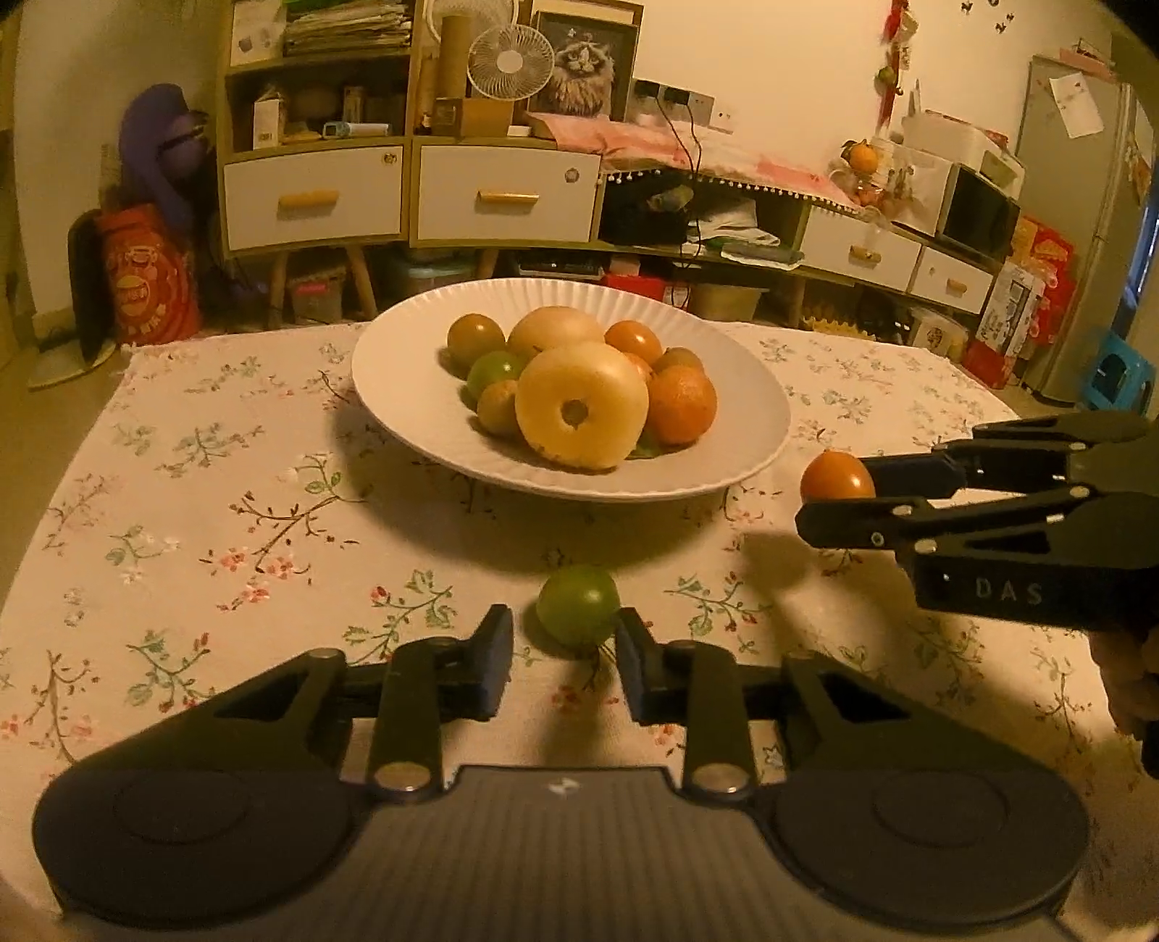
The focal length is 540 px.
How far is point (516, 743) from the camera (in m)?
0.147
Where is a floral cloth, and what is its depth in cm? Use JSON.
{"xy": [235, 518], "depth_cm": 19.3}
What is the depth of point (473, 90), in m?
0.911
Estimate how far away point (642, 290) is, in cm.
116.9
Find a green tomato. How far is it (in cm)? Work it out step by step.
Position in the image: (577, 603)
Endpoints: (566, 646), (589, 565)
Size in the image = sqrt((589 - 566)^2 + (646 - 565)^2) = 84 px
Physical size: about 2.6 cm
Depth = focal length * physical size / size in the image = 540 * 2.6 / 84 = 16.7 cm
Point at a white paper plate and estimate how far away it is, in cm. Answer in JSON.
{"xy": [404, 384], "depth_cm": 23.7}
